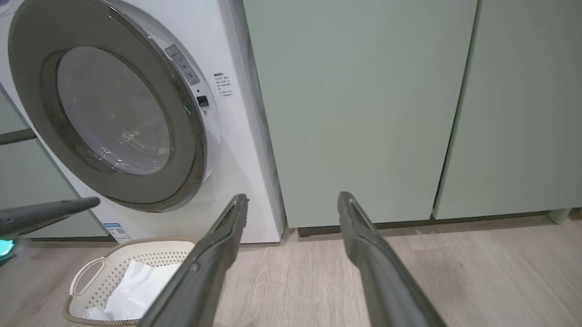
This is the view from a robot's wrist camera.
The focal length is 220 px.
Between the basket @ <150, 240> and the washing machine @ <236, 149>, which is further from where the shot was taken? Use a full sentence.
Ranking the washing machine @ <236, 149> and the basket @ <150, 240> by depth, the farther comes out as the basket.

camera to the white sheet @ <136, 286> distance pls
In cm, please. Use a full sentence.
The camera is separated from the white sheet @ <136, 286> by 61.5 cm.

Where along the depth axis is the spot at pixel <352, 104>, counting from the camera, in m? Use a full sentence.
The spot at pixel <352, 104> appears at a camera distance of 0.479 m.

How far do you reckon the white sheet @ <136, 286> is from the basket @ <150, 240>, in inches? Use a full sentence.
The segment joining the white sheet @ <136, 286> and the basket @ <150, 240> has a length of 5.2 in.

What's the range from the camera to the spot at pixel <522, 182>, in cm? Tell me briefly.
The depth of the spot at pixel <522, 182> is 55.5 cm.

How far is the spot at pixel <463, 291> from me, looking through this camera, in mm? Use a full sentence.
The camera sees the spot at pixel <463, 291> at a depth of 527 mm.

